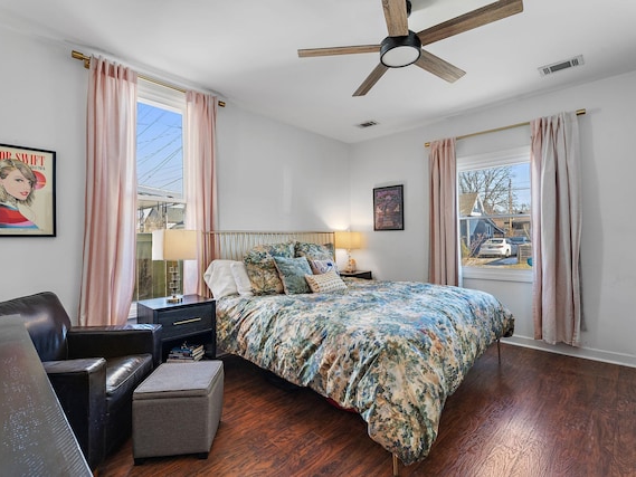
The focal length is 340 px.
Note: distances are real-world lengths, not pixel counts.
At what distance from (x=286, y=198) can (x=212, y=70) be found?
1.72 meters

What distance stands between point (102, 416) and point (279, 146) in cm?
334

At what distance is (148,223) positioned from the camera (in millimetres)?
3107

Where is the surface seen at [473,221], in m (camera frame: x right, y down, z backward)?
(1.87, -0.20, -4.13)

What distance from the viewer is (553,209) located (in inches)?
133

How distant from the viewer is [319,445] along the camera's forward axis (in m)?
1.96

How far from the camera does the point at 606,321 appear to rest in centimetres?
324

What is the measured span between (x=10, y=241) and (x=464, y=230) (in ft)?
14.2

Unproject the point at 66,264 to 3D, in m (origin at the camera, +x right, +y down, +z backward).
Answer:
(-1.90, 0.19, -2.56)

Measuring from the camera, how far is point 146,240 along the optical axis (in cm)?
310

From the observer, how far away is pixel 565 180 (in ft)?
10.9

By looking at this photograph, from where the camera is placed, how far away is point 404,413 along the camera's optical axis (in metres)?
1.61

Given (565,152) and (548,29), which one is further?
(565,152)

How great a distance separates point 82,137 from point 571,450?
3.85m

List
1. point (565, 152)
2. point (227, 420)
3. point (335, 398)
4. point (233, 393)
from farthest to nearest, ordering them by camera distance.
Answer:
point (565, 152)
point (233, 393)
point (227, 420)
point (335, 398)

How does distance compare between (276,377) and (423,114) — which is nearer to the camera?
(276,377)

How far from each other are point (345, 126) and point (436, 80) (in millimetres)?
1502

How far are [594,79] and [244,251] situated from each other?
150 inches

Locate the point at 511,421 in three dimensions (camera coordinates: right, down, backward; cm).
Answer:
(123, 117, -219)

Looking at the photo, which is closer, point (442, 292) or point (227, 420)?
point (227, 420)

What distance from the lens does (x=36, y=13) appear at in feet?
7.28

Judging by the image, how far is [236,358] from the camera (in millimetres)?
3391

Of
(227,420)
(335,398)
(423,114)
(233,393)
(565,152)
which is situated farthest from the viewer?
(423,114)
